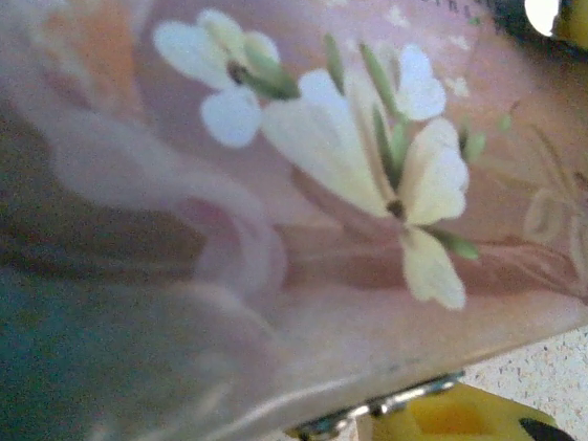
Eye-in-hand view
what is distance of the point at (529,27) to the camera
Roughly 0.064m
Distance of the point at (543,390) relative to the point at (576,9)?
Roughly 0.179m
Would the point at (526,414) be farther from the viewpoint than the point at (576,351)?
No
